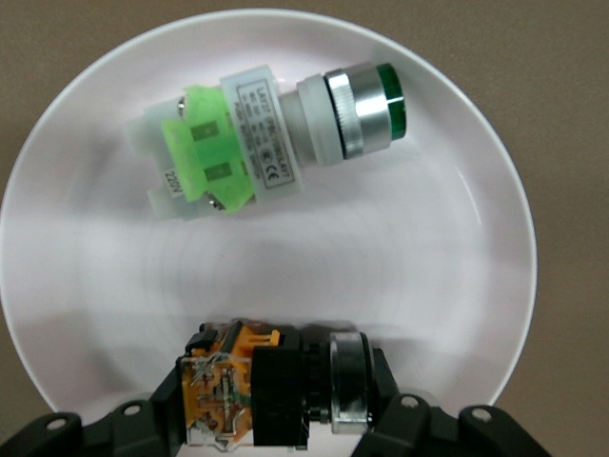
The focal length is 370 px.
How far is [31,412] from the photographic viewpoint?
0.527 feet

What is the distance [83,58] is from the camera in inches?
4.97

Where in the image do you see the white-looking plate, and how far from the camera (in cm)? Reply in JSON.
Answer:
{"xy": [457, 248], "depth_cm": 13.8}

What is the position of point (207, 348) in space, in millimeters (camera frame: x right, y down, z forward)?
(-35, 43, 132)

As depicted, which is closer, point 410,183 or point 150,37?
point 150,37

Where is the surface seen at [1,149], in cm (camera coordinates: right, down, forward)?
(-11.2, -3.0, 13.3)

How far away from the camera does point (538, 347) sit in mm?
152

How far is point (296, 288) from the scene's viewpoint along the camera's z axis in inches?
5.73

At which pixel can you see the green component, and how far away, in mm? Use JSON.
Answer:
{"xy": [267, 140], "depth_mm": 102}

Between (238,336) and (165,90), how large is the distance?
89 millimetres

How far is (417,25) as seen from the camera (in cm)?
12.3

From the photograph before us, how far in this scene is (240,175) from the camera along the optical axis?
10.4cm

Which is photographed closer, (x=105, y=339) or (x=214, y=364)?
(x=214, y=364)

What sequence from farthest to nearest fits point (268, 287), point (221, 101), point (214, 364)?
point (268, 287) → point (214, 364) → point (221, 101)

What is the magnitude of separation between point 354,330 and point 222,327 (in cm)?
5.3

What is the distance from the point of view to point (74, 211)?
5.23 inches

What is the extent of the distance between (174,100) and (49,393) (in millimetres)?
118

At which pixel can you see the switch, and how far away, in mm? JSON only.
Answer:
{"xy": [271, 389], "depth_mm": 121}

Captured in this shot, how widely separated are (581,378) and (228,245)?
0.159 m

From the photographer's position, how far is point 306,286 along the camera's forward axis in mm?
145
